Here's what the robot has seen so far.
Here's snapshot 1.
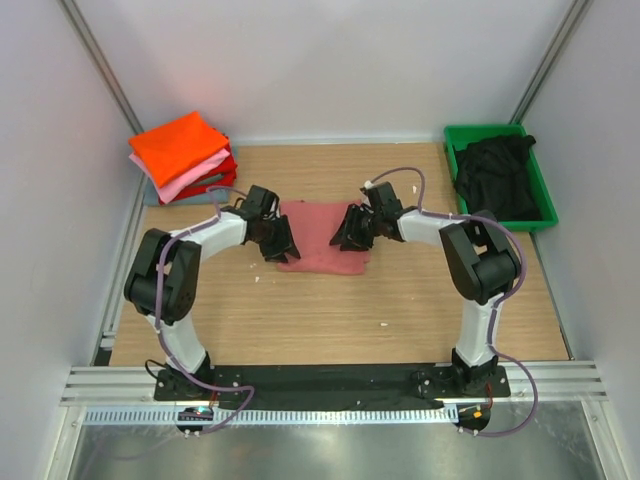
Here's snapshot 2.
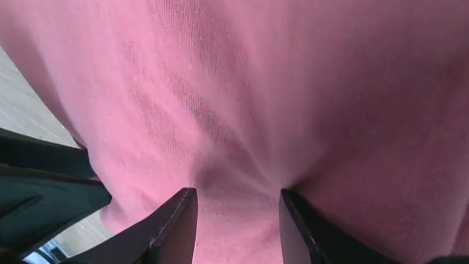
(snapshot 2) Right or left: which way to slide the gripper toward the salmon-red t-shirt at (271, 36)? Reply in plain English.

Should be right.

